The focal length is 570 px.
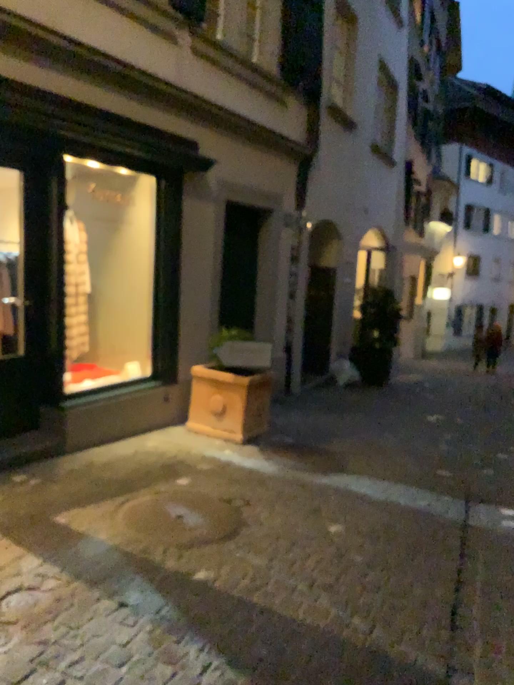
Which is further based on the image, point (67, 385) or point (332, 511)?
point (67, 385)

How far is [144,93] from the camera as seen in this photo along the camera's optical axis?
14.4ft

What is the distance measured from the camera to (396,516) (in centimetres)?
349

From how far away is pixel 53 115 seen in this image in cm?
368

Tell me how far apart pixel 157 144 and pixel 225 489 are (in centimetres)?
265

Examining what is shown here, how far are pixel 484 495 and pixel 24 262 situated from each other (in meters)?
3.59

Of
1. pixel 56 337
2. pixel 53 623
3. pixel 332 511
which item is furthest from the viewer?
pixel 56 337

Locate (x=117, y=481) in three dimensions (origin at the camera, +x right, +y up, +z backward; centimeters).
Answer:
(-88, -94, -367)

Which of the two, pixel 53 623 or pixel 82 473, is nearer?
pixel 53 623

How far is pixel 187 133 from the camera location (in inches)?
191

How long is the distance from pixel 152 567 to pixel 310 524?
3.31 feet

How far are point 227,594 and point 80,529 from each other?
0.91 m

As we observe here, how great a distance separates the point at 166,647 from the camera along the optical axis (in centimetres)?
206

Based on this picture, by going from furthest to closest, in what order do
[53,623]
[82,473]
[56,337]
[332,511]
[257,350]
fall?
1. [257,350]
2. [56,337]
3. [82,473]
4. [332,511]
5. [53,623]

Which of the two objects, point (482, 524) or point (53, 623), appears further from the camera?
point (482, 524)

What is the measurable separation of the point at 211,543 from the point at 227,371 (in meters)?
2.19

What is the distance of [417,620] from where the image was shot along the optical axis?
239cm

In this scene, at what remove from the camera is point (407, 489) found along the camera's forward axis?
4016 mm

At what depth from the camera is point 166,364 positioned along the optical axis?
498cm

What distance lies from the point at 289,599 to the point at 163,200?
325cm

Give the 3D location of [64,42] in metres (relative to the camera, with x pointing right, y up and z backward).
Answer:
(-1.25, 1.91, -3.75)

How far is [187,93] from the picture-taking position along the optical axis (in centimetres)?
475

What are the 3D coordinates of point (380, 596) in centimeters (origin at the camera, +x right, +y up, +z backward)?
(55, -116, -254)
